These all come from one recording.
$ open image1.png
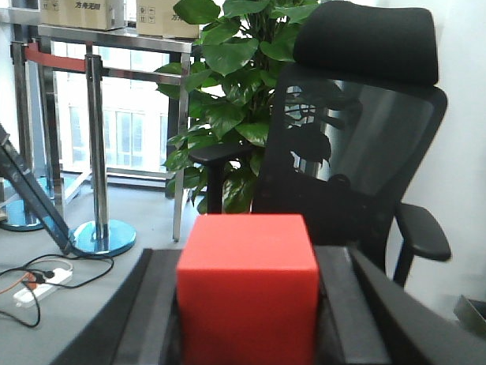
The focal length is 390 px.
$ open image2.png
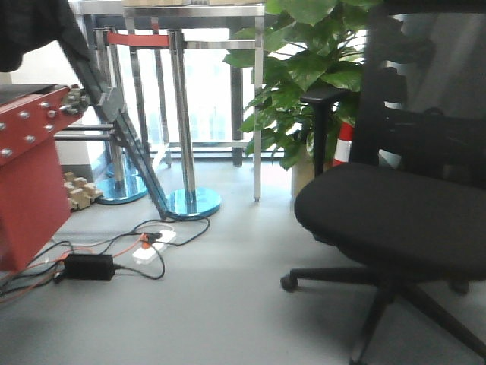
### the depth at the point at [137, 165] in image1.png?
2.53 m.

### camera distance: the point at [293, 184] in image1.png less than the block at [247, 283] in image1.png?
No.

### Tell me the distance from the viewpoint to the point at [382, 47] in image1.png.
1.06 m.

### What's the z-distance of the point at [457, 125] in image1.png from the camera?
1.11 m.

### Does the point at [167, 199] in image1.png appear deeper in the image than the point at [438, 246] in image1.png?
Yes.

